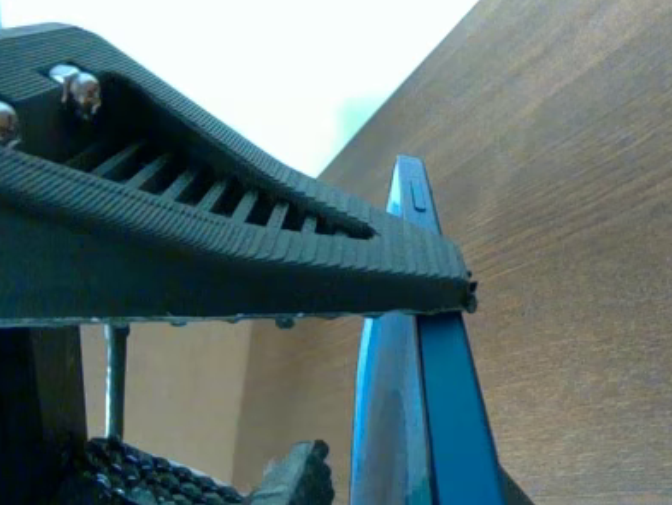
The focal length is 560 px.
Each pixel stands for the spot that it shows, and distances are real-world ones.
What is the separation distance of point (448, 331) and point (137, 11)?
55.6cm

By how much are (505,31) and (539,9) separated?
0.037m

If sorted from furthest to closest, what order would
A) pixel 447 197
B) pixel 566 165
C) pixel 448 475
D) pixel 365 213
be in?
1. pixel 447 197
2. pixel 566 165
3. pixel 365 213
4. pixel 448 475

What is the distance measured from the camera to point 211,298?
67 mm

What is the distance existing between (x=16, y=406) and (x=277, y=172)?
2.97 inches

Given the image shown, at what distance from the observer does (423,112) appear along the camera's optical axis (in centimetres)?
52.3

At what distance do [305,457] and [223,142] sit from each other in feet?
0.168

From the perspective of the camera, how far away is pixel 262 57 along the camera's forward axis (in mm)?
575

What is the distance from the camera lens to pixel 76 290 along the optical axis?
62mm

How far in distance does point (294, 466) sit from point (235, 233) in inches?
1.44

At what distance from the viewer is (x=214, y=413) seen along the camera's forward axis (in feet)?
2.832

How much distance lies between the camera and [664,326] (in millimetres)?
237

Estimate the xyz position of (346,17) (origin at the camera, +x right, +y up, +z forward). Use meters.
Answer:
(0.011, 0.213, 0.511)

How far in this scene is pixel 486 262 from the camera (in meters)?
0.375

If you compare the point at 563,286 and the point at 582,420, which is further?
the point at 563,286

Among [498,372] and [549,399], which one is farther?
[498,372]

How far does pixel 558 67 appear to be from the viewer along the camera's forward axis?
351 mm

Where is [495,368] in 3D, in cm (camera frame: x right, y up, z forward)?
(10.0, -7.3, 33.9)

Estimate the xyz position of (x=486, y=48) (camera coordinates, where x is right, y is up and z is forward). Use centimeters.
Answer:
(12.2, 16.5, 44.2)

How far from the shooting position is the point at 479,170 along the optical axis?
0.409 m

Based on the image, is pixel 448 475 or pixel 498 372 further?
pixel 498 372

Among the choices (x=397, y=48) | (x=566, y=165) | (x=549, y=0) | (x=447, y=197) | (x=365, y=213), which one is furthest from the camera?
(x=397, y=48)

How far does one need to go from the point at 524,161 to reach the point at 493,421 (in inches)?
6.71
